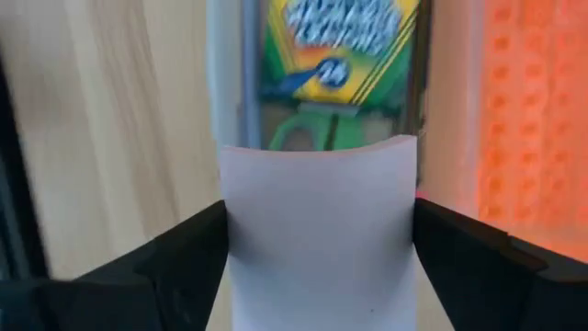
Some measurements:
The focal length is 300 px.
> Work out which of the point at x=302, y=222 and the point at x=369, y=72 is closer to the camera.
the point at x=302, y=222
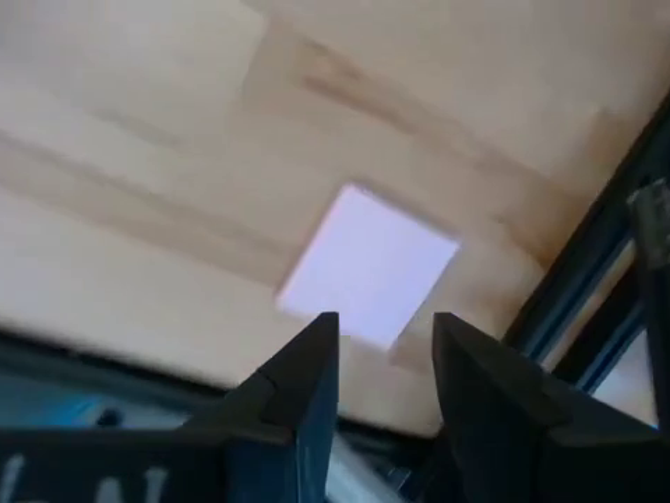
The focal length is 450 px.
> Work out which of the point at x=124, y=168 and the point at x=497, y=373 is closer to the camera.
the point at x=497, y=373
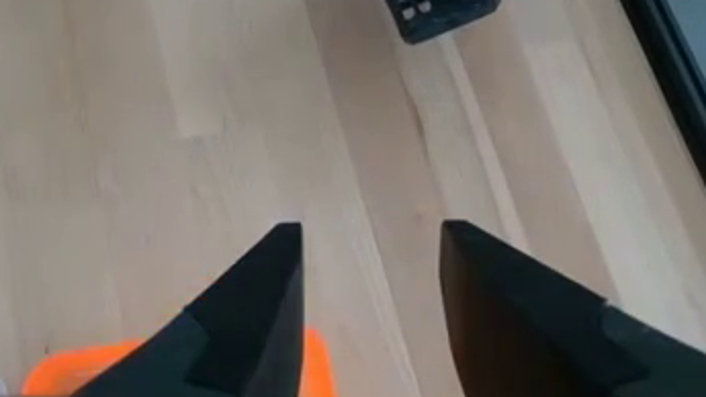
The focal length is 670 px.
> Work out which of the point at x=662, y=348 and the point at x=224, y=50 is closer to the camera.
the point at x=662, y=348
